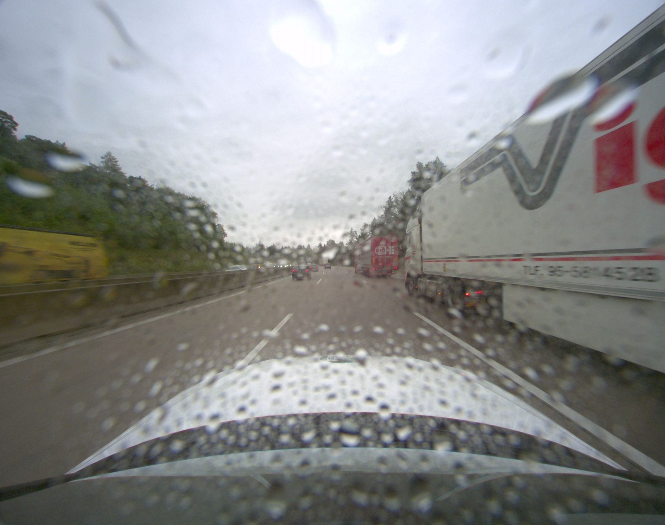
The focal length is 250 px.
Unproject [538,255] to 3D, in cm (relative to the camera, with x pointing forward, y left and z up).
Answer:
(385, -311, 8)

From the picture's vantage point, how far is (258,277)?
2146 cm

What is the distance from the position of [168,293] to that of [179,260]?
154 feet

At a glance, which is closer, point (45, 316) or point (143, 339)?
point (143, 339)

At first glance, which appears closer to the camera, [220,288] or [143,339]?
[143,339]

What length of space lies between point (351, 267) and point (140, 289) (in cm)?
1626

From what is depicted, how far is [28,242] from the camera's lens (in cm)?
1463

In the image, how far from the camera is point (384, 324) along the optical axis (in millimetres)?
6090

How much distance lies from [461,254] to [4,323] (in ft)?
33.0

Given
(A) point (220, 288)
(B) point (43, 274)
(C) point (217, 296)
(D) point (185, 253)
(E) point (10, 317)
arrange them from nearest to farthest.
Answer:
(E) point (10, 317), (C) point (217, 296), (A) point (220, 288), (B) point (43, 274), (D) point (185, 253)

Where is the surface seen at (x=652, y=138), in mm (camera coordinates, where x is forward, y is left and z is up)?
(2541, -3218, 1235)

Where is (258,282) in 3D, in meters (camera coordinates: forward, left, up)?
(20.58, 6.52, -1.77)

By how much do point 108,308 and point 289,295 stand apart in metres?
6.74

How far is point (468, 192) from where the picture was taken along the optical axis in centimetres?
609

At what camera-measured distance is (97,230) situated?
122 ft

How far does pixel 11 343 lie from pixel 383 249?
67.1 ft

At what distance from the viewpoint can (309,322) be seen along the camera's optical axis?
6.46 metres

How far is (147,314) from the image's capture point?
821 cm

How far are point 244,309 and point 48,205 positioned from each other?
2191 inches

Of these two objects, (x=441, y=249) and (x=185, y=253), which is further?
(x=185, y=253)

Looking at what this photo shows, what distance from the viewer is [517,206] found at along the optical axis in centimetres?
443

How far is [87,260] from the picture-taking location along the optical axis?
18023 mm

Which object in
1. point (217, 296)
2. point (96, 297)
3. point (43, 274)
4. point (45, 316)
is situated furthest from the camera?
point (43, 274)
